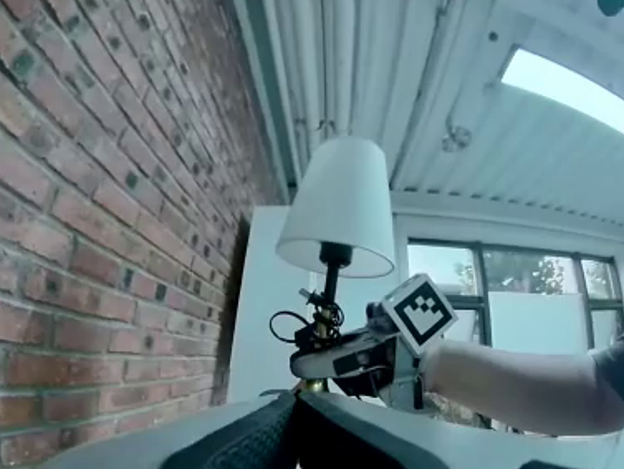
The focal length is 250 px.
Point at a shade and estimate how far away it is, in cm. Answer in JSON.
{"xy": [340, 204], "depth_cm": 27.7}
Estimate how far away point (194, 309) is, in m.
0.713
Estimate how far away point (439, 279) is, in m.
2.380
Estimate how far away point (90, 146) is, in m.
0.322
